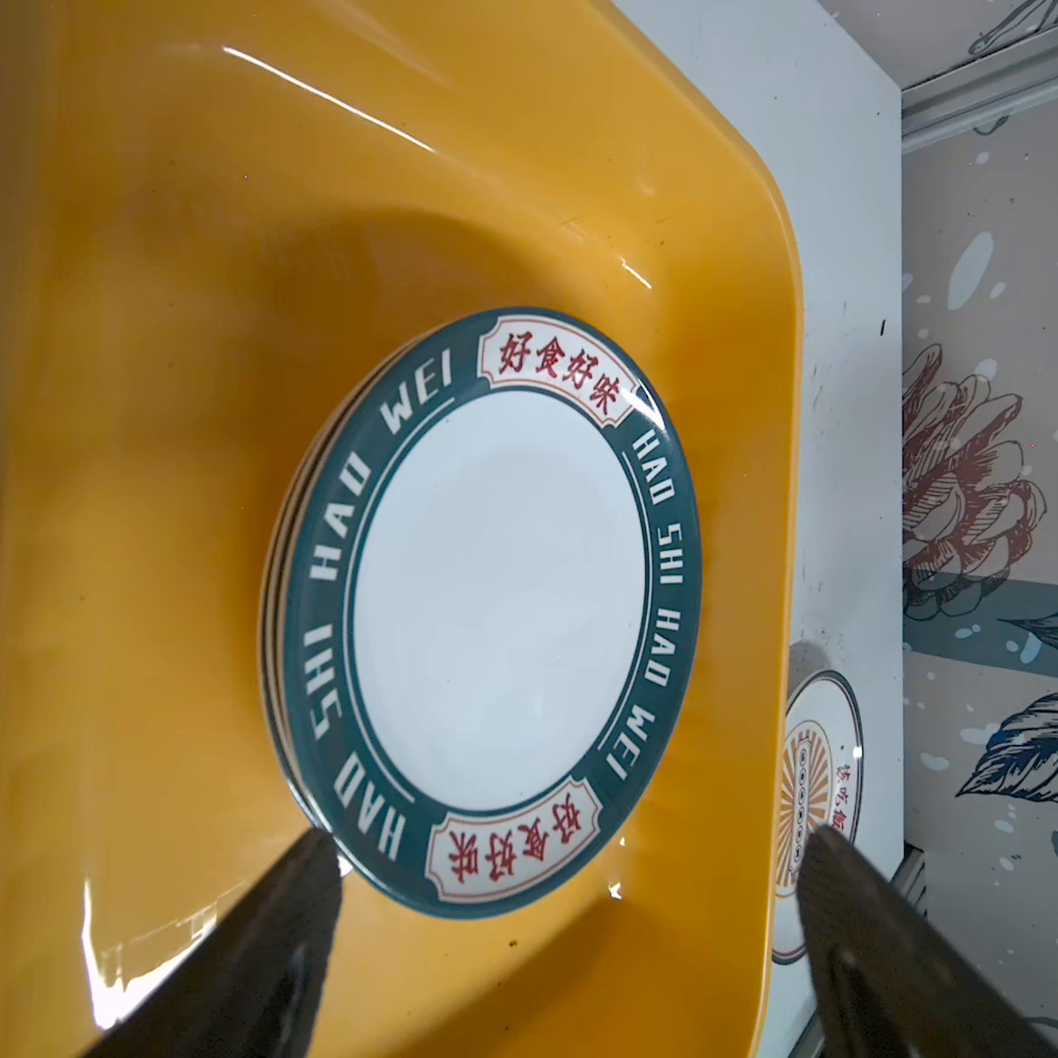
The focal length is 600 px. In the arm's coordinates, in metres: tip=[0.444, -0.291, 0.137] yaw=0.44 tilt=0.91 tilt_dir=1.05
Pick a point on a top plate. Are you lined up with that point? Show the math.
Top plate: at (490, 614)
Spot straight below the gripper: (340, 732)
Gap right in the picture ≈ 0.059 m
Gap up in the picture ≈ 0.020 m
Picture right, in the arm's axes = (cos(yaw), sin(yaw)) = (cos(0.44), sin(0.44)) = (0.905, 0.426)
Picture up, in the arm's axes = (-sin(yaw), cos(yaw)) = (-0.426, 0.905)
Move = gap right × picture right + gap up × picture up = 0.059 × (0.905, 0.426) + 0.020 × (-0.426, 0.905) = (0.045, 0.043) m
Goal = tip + move = (0.444, -0.291) + (0.045, 0.043) = (0.489, -0.248) m
Distance to move = √(0.045² + 0.043²) = 0.062 m
Lined up (within 0.02 m)? 0.062 ≥ 0.02, so no
